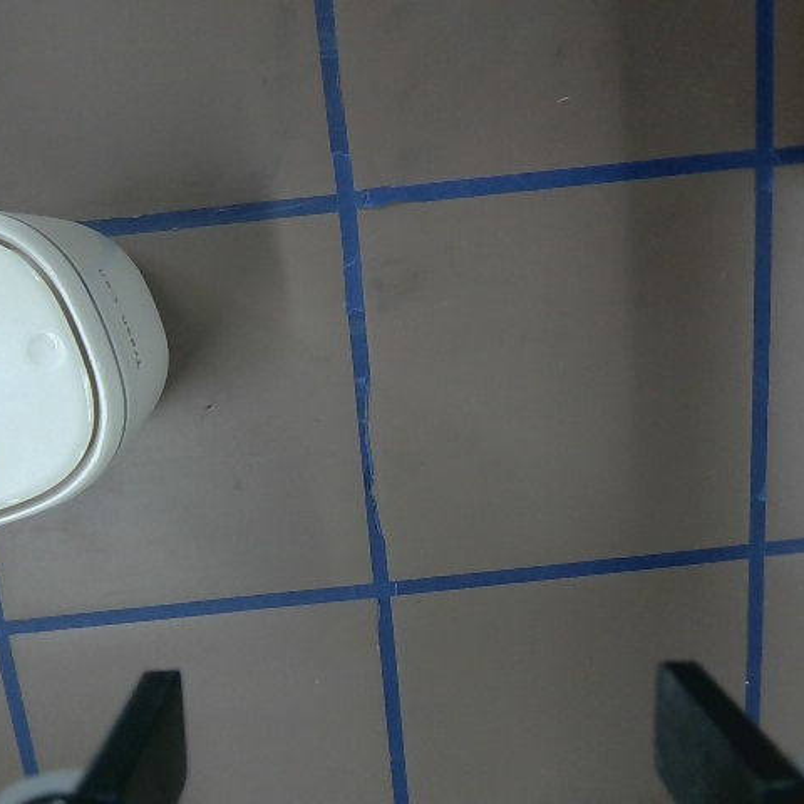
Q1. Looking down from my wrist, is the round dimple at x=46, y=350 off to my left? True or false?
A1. True.

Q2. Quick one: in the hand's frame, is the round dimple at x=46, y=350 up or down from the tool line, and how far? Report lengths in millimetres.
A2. 65 up

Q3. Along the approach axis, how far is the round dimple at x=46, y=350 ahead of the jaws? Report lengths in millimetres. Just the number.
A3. 161

